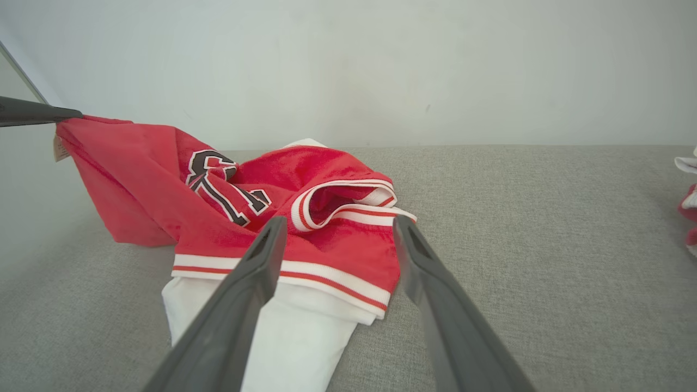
> Please identify which of the point at (200, 322) and the point at (413, 195) is nearest the camera.
The point at (200, 322)
> Please identify which of the point at (318, 153) and the point at (440, 271) is nearest the camera.
The point at (440, 271)
> Please identify which of the point at (610, 281) and the point at (411, 67) is nearest the camera.
The point at (610, 281)
> distance camera the point at (86, 82)
~692 millimetres
> Using depth, how far is the point at (200, 322) from the point at (440, 271)?
~65 millimetres
> need distance the point at (610, 281) to the point at (411, 67)
~388 millimetres
